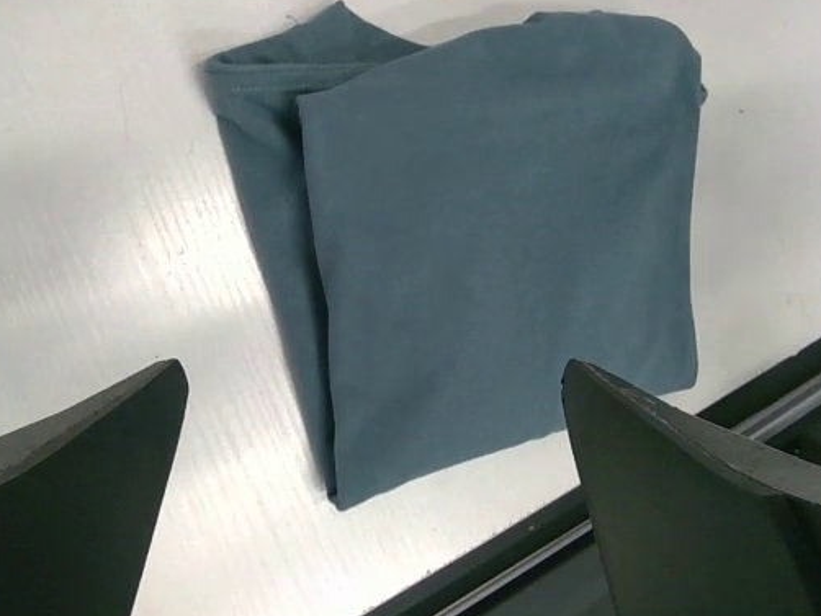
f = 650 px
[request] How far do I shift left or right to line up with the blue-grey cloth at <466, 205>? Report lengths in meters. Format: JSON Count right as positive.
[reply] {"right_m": 0.050}
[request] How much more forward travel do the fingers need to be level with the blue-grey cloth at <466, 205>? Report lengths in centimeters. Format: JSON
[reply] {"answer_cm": 16.1}
